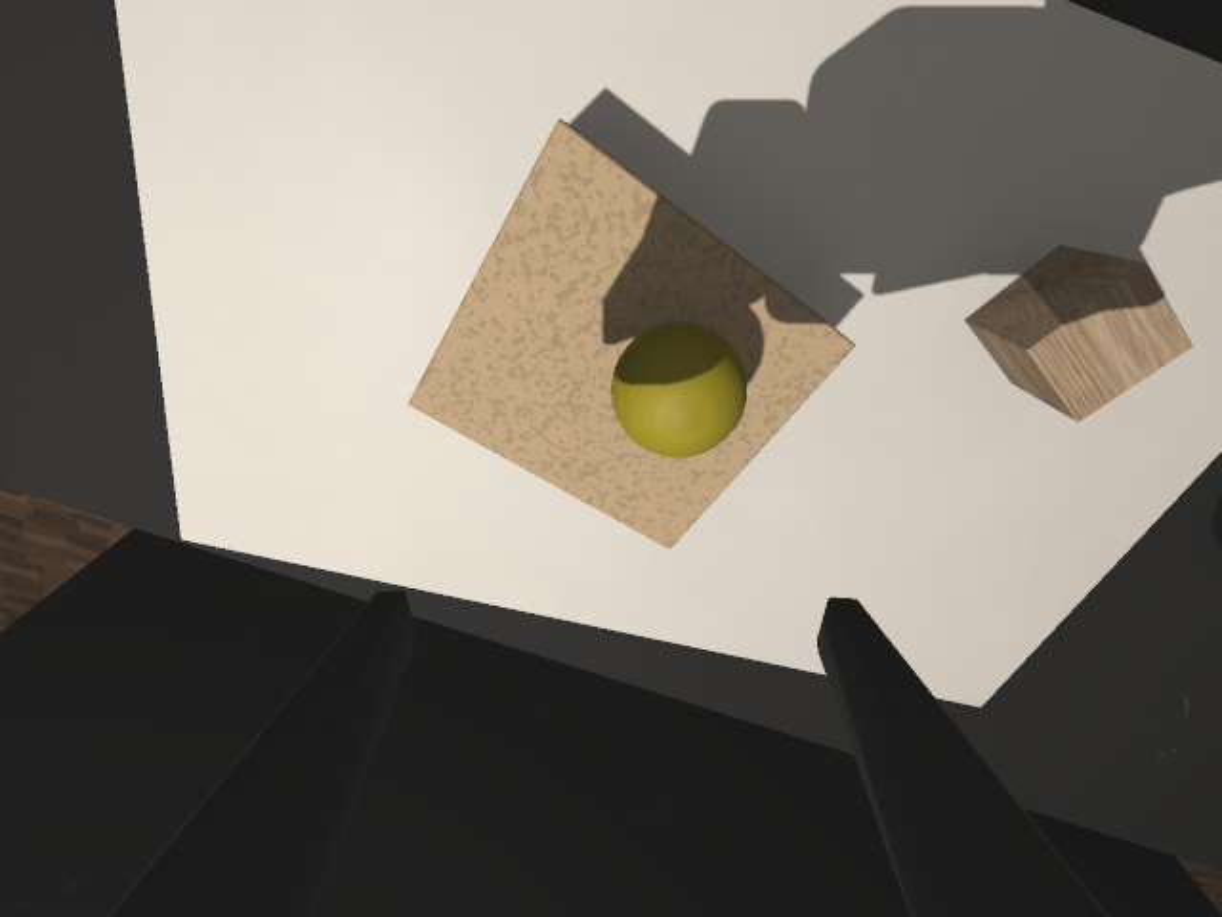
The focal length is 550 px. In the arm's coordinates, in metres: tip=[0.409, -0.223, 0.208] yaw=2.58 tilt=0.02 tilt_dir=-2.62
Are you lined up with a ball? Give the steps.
Ball: pixel (678, 388)
Going straight down, the gripper lands at: (615, 391)
Gap right in the picture ≈ 0.018 m
Gap up in the picture ≈ 0.017 m
Picture right, in the arm's axes = (cos(yaw), sin(yaw)) = (cos(2.58), sin(2.58)) = (-0.846, 0.533)
Picture up, in the arm's axes = (-sin(yaw), cos(yaw)) = (-0.533, -0.846)
Move = gap right × picture right + gap up × picture up = 0.018 × (-0.846, 0.533) + 0.017 × (-0.533, -0.846) = (-0.024, -0.005) m
Goal = tip + move = (0.409, -0.223) + (-0.024, -0.005) = (0.385, -0.228) m
Distance to move = √((-0.024)² + (-0.005)²) = 0.025 m
Lined up (within 0.02 m)? 0.025 ≥ 0.02, so no
